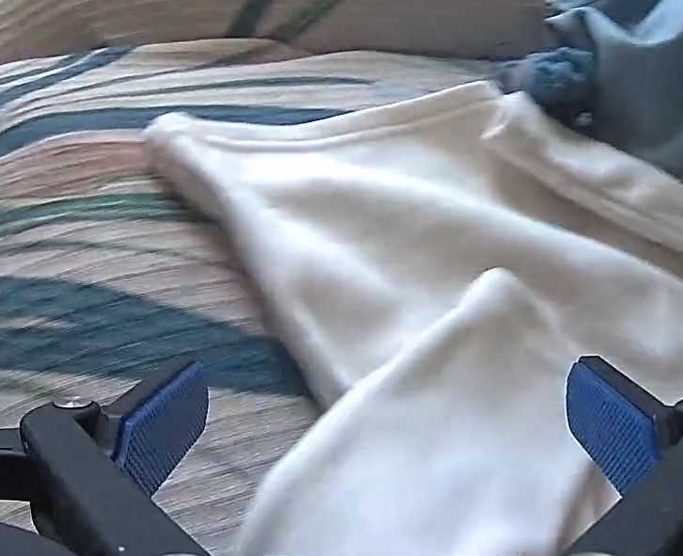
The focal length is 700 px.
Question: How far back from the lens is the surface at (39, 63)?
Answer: 39.8 cm

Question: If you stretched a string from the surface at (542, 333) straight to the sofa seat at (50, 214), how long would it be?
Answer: 23.7 cm

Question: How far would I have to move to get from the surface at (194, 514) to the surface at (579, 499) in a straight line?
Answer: 15.5 cm

